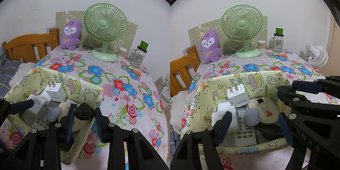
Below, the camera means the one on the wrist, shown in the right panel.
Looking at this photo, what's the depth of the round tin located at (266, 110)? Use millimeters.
It's about 188 mm away.

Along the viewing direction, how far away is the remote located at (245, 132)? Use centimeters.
Somewhere near 14.5 cm.

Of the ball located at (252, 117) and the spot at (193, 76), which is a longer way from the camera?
Looks like the spot at (193, 76).

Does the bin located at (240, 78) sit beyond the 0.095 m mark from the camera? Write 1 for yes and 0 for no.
1

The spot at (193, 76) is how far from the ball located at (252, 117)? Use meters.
Roughly 0.674 m in a straight line.

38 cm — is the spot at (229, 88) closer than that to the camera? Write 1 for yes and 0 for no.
1

